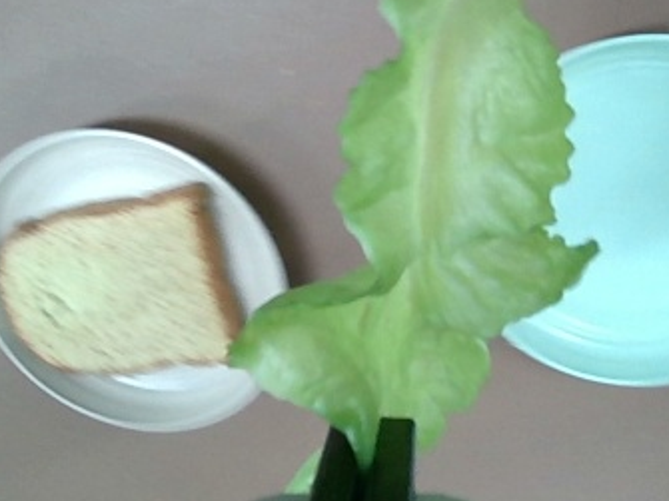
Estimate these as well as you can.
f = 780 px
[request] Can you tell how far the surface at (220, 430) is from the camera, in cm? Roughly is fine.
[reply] Maybe 55 cm.
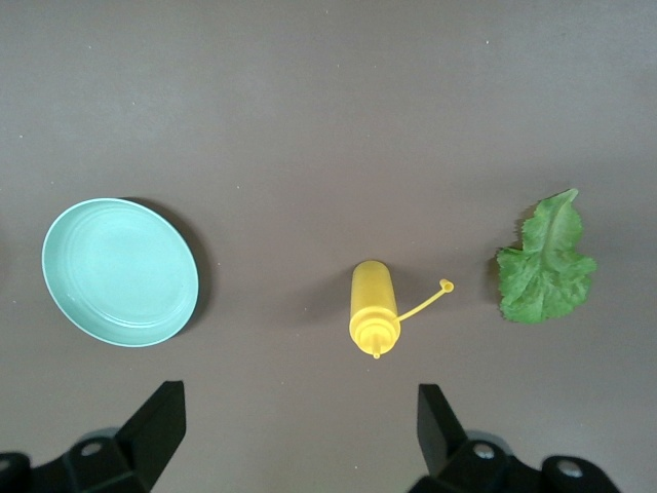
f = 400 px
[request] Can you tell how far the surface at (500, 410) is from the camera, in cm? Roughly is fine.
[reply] Maybe 55 cm.
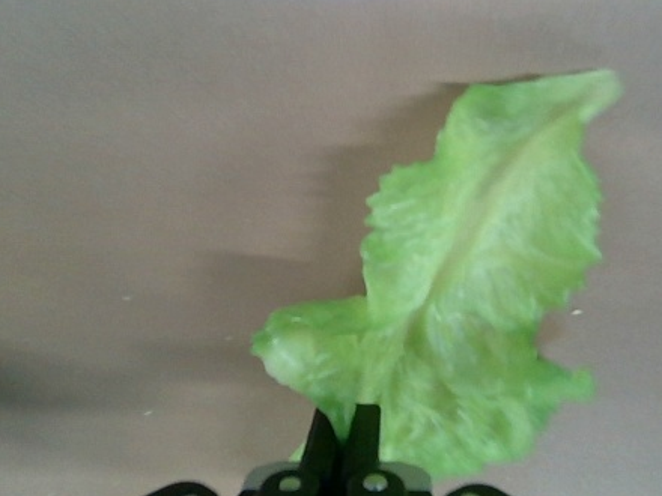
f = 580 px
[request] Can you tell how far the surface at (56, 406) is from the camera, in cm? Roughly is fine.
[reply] Maybe 23 cm.
